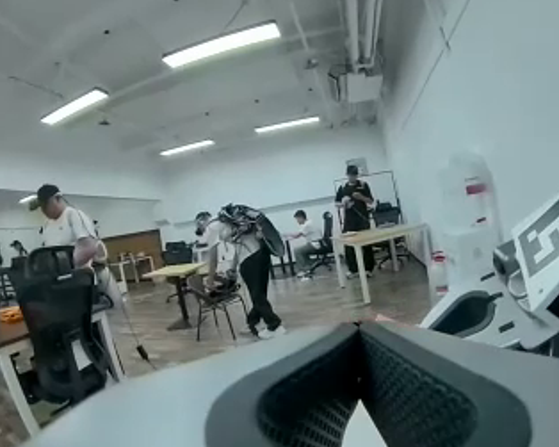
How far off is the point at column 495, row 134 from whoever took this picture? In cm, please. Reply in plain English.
The estimated depth of the point at column 495, row 134 from the camera is 112.5 cm.
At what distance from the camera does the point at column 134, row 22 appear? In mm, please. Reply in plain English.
The camera is separated from the point at column 134, row 22 by 2608 mm.
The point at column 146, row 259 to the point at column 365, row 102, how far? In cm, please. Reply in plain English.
The direct distance between the point at column 146, row 259 and the point at column 365, row 102 works out to 570.7 cm.
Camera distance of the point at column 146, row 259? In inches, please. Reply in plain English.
From where the picture was taken, the point at column 146, row 259 is about 241.3 in away.
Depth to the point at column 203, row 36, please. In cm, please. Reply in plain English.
The point at column 203, row 36 appears at a camera distance of 303.6 cm.
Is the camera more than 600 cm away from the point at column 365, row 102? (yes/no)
no
